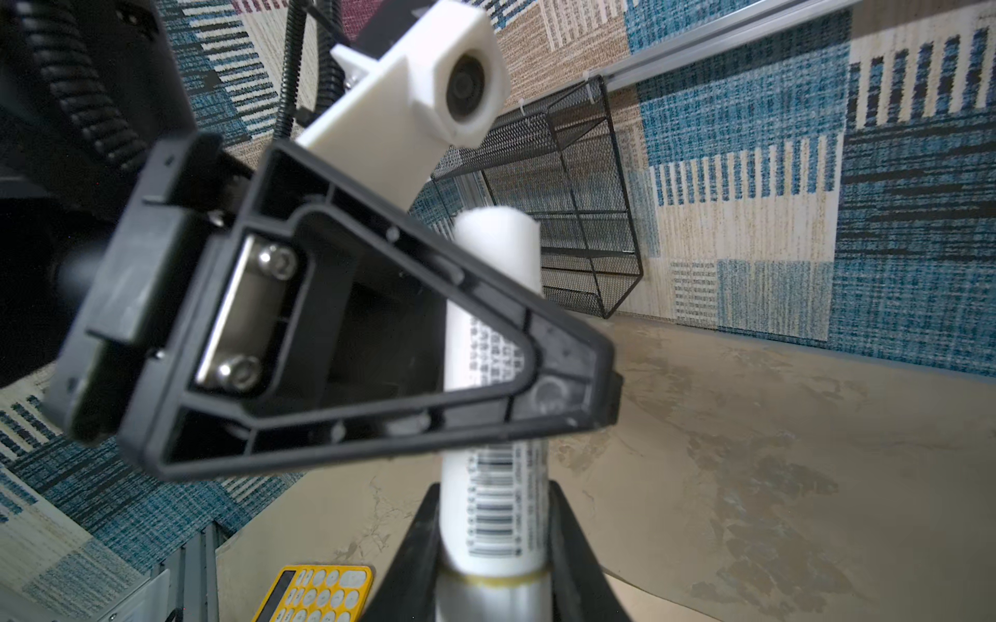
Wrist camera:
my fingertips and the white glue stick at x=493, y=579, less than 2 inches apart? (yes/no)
yes
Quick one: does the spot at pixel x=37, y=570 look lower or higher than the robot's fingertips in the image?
lower
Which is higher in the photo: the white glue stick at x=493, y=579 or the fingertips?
the fingertips
